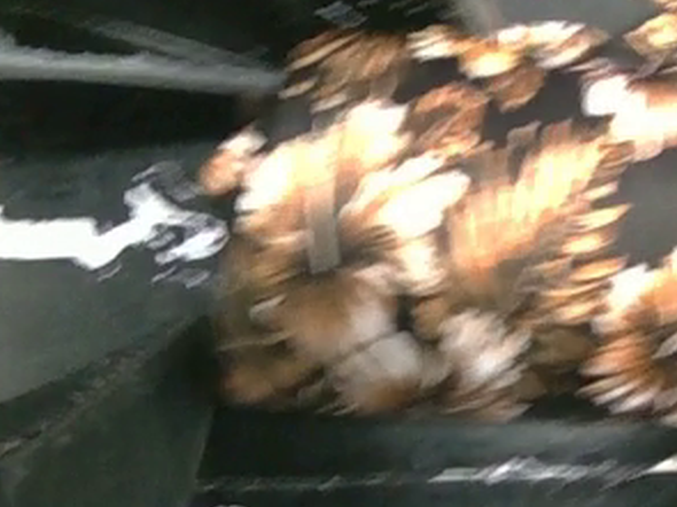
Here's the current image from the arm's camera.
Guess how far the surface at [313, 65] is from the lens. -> The depth is 11.4cm.
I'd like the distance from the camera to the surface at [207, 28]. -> Approximately 12.8cm.
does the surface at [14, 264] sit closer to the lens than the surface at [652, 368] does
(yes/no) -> No
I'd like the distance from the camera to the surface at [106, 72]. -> 12.7cm.
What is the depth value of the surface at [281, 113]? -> 11.2cm from the camera.
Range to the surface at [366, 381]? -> It's roughly 11.3cm from the lens.
